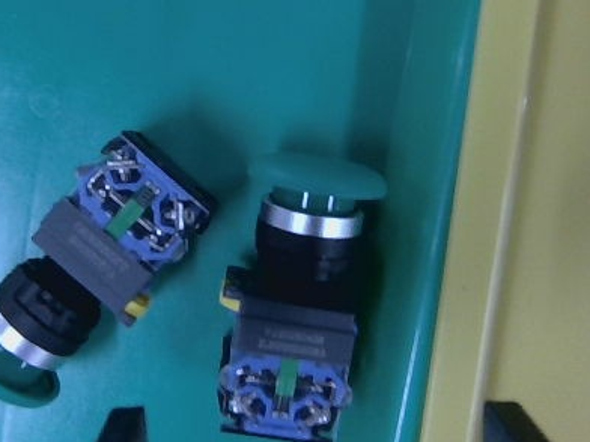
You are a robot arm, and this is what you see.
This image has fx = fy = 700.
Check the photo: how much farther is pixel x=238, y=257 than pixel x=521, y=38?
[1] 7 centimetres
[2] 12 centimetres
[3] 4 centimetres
3
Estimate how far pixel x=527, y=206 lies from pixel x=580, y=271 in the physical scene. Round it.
3 centimetres
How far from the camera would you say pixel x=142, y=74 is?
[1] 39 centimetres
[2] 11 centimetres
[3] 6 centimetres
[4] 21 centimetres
4
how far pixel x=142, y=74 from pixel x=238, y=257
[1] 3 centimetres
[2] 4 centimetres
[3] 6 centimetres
3
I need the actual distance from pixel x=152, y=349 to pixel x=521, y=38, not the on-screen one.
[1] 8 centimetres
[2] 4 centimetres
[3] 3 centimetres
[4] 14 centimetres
4
